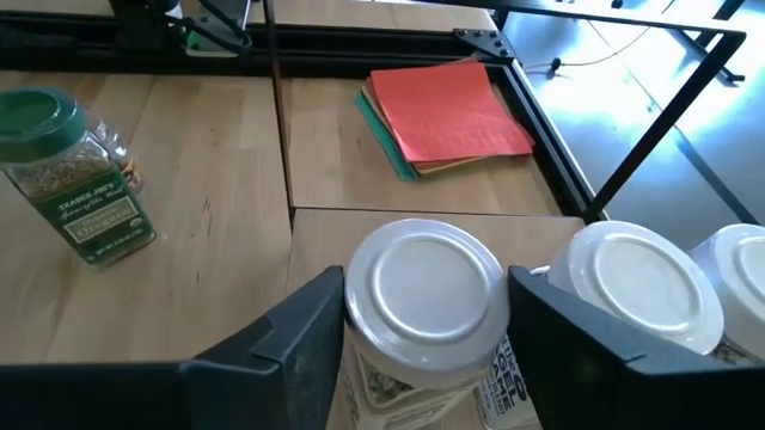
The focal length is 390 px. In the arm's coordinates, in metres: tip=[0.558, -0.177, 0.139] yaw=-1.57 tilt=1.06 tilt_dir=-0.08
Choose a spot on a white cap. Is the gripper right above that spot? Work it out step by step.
White cap: at (426, 286)
Where the gripper would land: (427, 283)
Error right in the image ~ -0.002 m
Error up in the image ~ -0.006 m
Image right, in the arm's axes = (cos(yaw), sin(yaw)) = (cos(-1.57), sin(-1.57)) = (0.001, -1.000)
Image up, in the arm's axes = (-sin(yaw), cos(yaw)) = (1.000, 0.001)
Move = error right * image right + error up * image up = -0.002 * (0.001, -1.000) + (-0.006) * (1.000, 0.001) = (-0.006, 0.002) m
Goal = tip + move = (0.558, -0.177) + (-0.006, 0.002) = (0.552, -0.175) m
Length of the move = sqrt((-0.006)**2 + 0.002**2) = 0.006 m
Lined up (within 0.02 m)? 0.006 < 0.02, so yes
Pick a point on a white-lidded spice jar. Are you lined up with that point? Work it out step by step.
White-lidded spice jar: at (729, 256)
Where the gripper would land: (427, 283)
Error right in the image ~ 0.096 m
Error up in the image ~ 0.012 m
Image right, in the arm's axes = (cos(yaw), sin(yaw)) = (cos(-1.57), sin(-1.57)) = (0.001, -1.000)
Image up, in the arm's axes = (-sin(yaw), cos(yaw)) = (1.000, 0.001)
Move = error right * image right + error up * image up = 0.096 * (0.001, -1.000) + 0.012 * (1.000, 0.001) = (0.012, -0.096) m
Goal = tip + move = (0.558, -0.177) + (0.012, -0.096) = (0.570, -0.273) m
Length of the move = sqrt(0.012**2 + (-0.096)**2) = 0.097 m
Lined up (within 0.02 m)? 0.097 >= 0.02, so no
